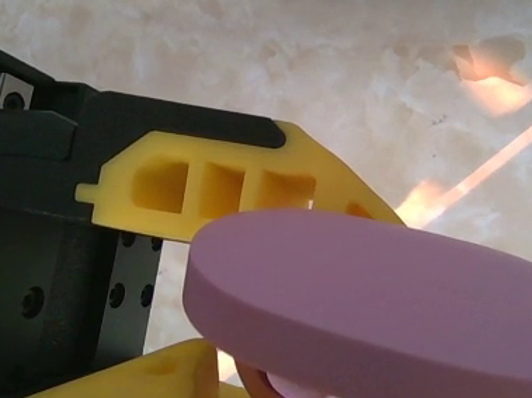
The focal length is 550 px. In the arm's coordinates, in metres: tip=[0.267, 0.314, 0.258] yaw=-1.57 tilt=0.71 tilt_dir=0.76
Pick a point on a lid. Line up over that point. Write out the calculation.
Lid: at (402, 320)
Spot straight below the gripper: (517, 237)
Error right in the image ~ 0.026 m (measured in the arm's xy plane; from this camera angle, the point appears left of the landing spot)
Error up in the image ~ 0.015 m (measured in the arm's xy plane; from this camera angle, the point appears below the landing spot)
Image right, in the arm's axes = (cos(yaw), sin(yaw)) = (cos(-1.57), sin(-1.57)) = (0.001, -1.000)
Image up, in the arm's axes = (-sin(yaw), cos(yaw)) = (1.000, 0.001)
Move = error right * image right + error up * image up = 0.026 * (0.001, -1.000) + 0.015 * (1.000, 0.001) = (0.015, -0.026) m
New position = tip + move = (0.267, 0.314) + (0.015, -0.026) = (0.282, 0.288) m
Distance to move = sqrt(0.015**2 + (-0.026)**2) = 0.030 m
Lined up before moving (within 0.02 m)? 0.030 >= 0.02, so no
